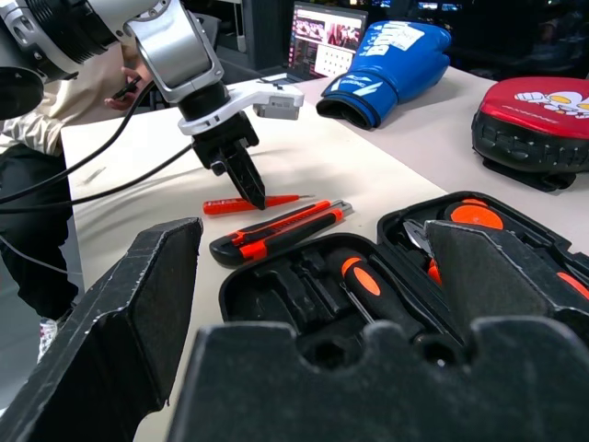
which one closer to camera, the surface at x=399, y=274 or the surface at x=547, y=166?
a: the surface at x=547, y=166
b: the surface at x=399, y=274
-> b
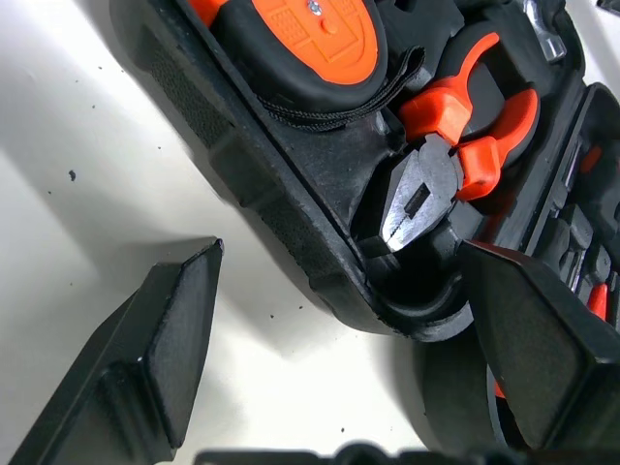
which one closer to camera, the surface at x=162, y=173 or the surface at x=132, y=405?
a: the surface at x=162, y=173
b: the surface at x=132, y=405
-> b
